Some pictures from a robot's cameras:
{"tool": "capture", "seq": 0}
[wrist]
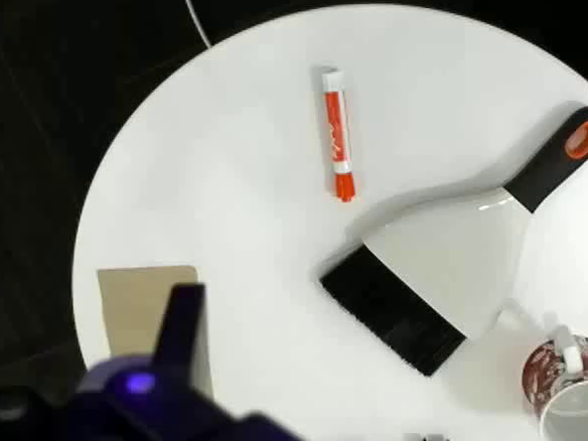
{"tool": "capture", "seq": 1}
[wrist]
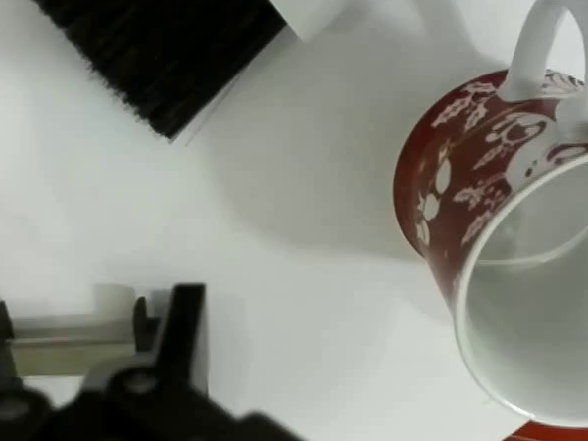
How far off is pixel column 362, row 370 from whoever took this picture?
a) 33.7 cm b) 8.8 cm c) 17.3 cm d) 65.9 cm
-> a)
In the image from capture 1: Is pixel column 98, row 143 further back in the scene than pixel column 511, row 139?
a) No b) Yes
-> b)
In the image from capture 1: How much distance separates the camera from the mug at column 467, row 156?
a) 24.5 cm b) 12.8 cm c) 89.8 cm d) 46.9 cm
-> a)
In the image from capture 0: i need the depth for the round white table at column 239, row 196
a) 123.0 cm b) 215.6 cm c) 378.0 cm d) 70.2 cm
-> d)
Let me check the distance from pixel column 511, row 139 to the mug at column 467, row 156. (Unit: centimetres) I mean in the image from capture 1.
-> 1.7 cm
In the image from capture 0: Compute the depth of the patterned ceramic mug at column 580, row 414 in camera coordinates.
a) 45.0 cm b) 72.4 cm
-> b)
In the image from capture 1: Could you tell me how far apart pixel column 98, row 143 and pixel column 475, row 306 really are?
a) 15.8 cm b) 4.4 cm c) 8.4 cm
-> a)
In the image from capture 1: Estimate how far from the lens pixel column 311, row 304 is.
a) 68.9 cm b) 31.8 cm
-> b)
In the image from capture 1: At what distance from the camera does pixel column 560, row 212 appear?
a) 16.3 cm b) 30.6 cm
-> b)
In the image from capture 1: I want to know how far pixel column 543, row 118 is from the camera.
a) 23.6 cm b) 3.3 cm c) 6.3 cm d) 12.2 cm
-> a)
